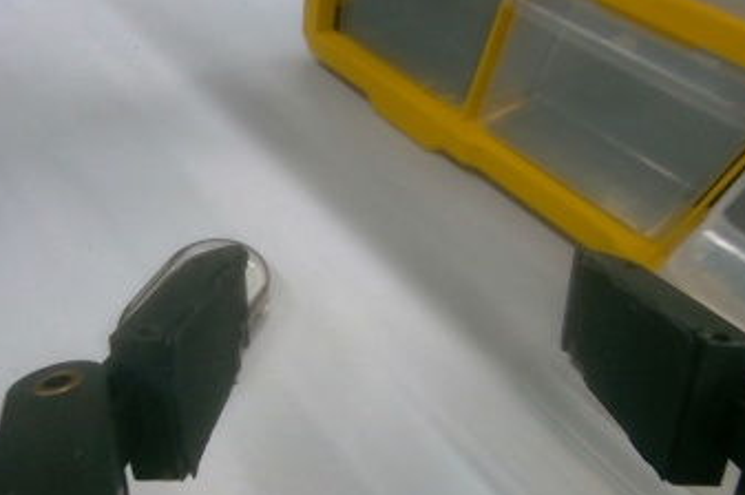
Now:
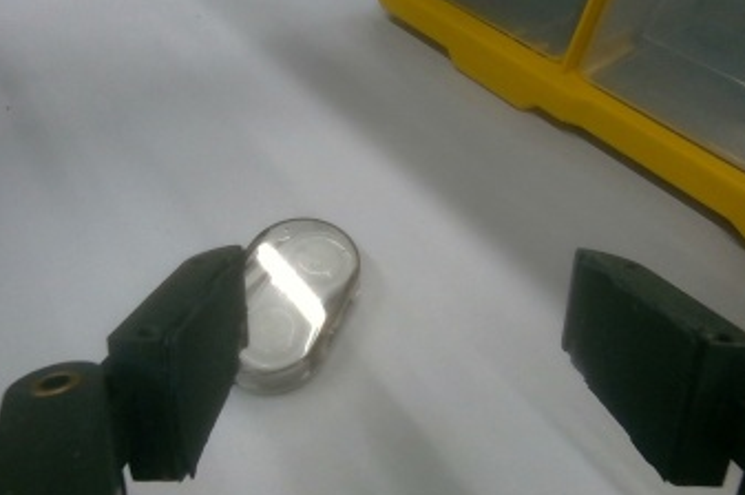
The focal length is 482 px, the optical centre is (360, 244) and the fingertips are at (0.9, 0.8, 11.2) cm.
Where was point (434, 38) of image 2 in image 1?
[355, 83]
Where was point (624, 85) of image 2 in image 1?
[513, 135]
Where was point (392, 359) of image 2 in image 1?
[297, 368]
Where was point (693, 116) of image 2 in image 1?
[567, 164]
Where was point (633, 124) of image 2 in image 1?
[520, 169]
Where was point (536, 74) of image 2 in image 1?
[441, 121]
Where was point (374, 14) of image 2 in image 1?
[303, 57]
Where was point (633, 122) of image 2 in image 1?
[520, 167]
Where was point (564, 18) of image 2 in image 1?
[466, 75]
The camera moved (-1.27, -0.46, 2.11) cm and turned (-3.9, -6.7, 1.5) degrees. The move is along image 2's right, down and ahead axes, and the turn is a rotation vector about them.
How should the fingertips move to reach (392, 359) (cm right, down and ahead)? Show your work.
Same point in image 1: (297, 368)
Lens distortion: small
Corrected for the turn = (297, 368) rotated by (3.9, 6.7, -1.5) degrees = (357, 334)
Disparity in x = 357 - 392 = -35 px
Pixels from centre = 357 - 360 = -3 px
Depth = (focal length * move right - pixels from centre * move ahead) / disparity = (482 * (-1.27) - (-3) * 2.11) / (-35) = (-612.14 - (-6.33)) / (-35) = -605.81 / (-35) = 17.3 cm
Right of the camera = (x - centre x) * depth / focal length = (392 - 360) * 17.3 / 482 = 1.1 cm
Down from the camera = (y - centre y) * depth / focal length = (359 - 244) * 17.3 / 482 = 4.1 cm
Offset = (right, down, depth) - fingertips = (1.1, 4.1, 17.3) - (0.9, 0.8, 11.2) = (0.2, 3.3, 6.1) cm
Between the fingers? no
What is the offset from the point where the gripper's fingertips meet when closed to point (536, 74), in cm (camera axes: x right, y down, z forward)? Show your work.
Same point in image 1: (441, 121)
Lens distortion: small
Corrected for the turn = (441, 121) rotated by (3.9, 6.7, -1.5) degrees = (499, 79)
Disparity in x = 499 - 536 = -37 px
Pixels from centre = 499 - 360 = 139 px
Depth = (focal length * move right - pixels from centre * move ahead) / disparity = (482 * (-1.27) - 139 * 2.11) / (-37) = (-612.14 - 293.29) / (-37) = -905.43 / (-37) = 24.5 cm
Right of the camera: about 9.0 cm
Down from the camera: about -8.8 cm
Offset = (right, down, depth) - fingertips = (9.0, -8.8, 24.5) - (0.9, 0.8, 11.2) = (8.1, -9.6, 13.3) cm
Between the fingers? no
